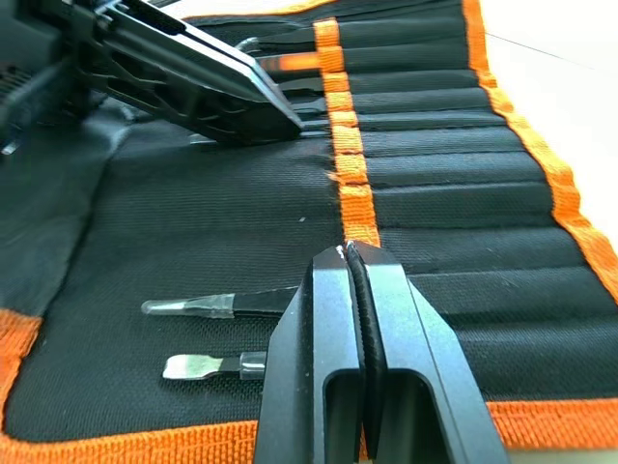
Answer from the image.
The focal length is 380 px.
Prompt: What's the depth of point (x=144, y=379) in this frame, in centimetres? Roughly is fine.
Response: About 10 centimetres

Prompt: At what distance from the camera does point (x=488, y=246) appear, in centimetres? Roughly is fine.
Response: About 11 centimetres

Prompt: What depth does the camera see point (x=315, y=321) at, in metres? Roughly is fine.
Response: About 0.07 metres

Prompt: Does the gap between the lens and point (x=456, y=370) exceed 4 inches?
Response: Nope

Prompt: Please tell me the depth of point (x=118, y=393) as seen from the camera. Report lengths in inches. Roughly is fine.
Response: About 4 inches

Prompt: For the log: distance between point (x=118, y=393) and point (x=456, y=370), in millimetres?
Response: About 81 millimetres

